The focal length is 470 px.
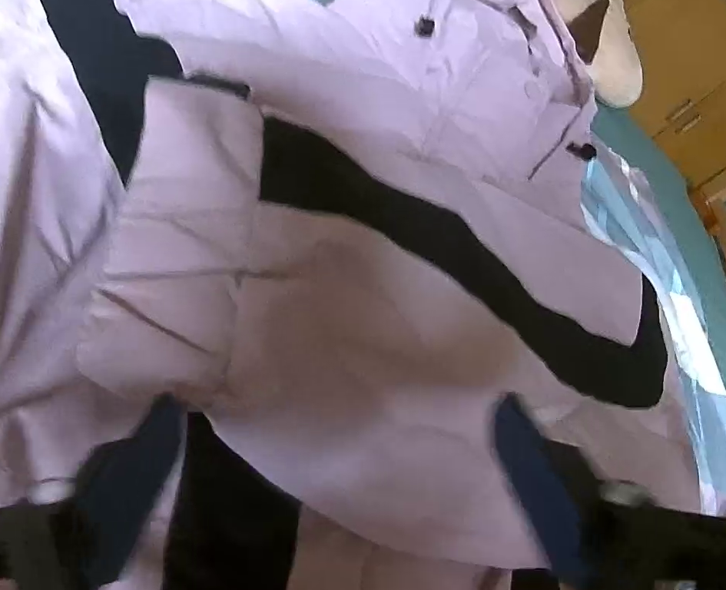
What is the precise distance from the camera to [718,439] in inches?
20.42

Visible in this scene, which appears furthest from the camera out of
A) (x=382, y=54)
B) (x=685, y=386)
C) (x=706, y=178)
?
(x=706, y=178)

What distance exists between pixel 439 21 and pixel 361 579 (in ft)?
1.132

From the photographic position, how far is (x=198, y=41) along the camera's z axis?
0.699 feet

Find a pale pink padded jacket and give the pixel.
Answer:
(336, 284)

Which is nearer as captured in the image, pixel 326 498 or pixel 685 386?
pixel 326 498

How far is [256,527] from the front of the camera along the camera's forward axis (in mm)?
140

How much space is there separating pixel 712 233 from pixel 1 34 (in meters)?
1.644

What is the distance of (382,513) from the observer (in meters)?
0.156

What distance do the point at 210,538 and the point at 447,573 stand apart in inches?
4.13

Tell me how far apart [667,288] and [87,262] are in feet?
2.213

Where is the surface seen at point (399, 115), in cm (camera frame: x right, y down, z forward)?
(2.5, -11.7, 29.3)

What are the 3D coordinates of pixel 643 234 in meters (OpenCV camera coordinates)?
(0.398, -0.080, 0.581)

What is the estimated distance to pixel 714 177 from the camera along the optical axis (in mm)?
1251

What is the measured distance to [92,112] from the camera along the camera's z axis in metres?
0.158

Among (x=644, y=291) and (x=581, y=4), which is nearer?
(x=644, y=291)

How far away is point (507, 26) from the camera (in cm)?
46.2

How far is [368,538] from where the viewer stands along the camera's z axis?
156 mm
